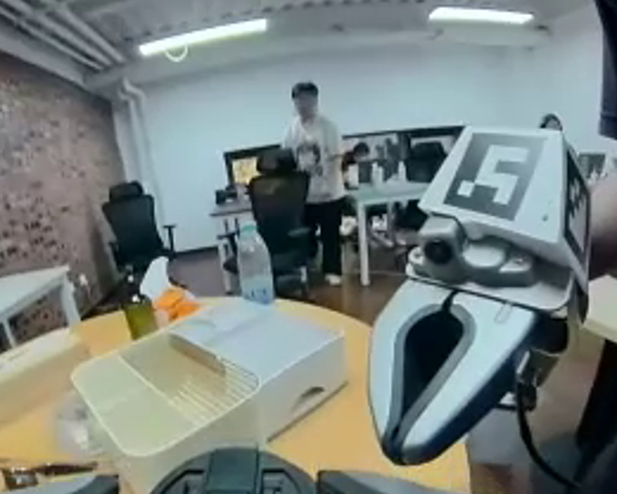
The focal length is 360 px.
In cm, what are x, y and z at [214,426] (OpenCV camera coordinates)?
(-7.4, 15.1, 27.0)

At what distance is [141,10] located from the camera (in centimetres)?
304.7

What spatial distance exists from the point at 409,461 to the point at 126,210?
339.7cm

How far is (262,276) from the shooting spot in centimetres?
67.9

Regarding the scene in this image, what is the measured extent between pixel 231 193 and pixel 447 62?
10.819ft

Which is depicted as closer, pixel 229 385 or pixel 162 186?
pixel 229 385

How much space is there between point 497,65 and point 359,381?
553.0 centimetres

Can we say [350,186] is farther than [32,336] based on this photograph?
Yes

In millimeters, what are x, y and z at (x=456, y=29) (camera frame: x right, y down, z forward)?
(1877, -2623, 4167)

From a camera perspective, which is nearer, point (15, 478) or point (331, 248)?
point (15, 478)

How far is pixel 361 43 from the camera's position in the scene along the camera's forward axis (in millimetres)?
4107

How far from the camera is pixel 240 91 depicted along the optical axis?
14.059 feet

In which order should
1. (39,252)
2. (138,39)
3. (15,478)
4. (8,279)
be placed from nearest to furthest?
(15,478) < (8,279) < (39,252) < (138,39)

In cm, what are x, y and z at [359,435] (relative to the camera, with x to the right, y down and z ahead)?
(7.2, 23.0, 41.6)

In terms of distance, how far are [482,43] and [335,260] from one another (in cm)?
349.7

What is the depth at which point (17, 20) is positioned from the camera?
185.1 centimetres

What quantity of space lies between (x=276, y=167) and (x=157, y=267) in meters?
1.92

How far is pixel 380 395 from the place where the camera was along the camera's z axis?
0.644 feet

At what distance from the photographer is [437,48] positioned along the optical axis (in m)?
4.52

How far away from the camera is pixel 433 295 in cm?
22.5

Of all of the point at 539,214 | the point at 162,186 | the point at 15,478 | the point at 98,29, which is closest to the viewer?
the point at 539,214

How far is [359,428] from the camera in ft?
1.41

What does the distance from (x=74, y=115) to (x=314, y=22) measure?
2818 mm
